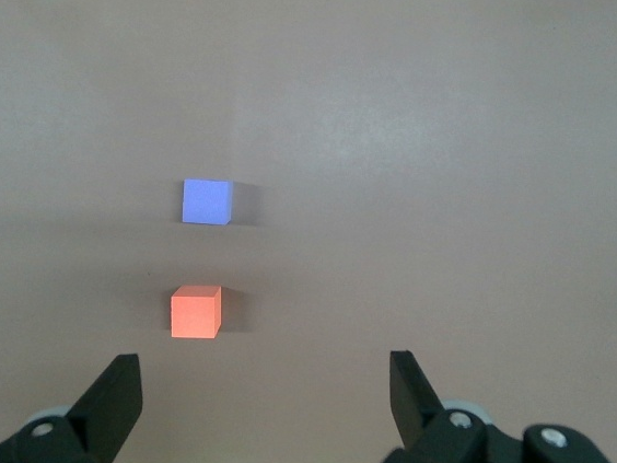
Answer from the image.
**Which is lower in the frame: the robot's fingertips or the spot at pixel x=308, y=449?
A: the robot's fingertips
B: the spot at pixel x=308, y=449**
B

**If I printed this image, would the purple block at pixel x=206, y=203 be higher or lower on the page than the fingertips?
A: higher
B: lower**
A

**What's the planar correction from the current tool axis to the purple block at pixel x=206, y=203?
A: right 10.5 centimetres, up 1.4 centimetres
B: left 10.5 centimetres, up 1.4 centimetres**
B

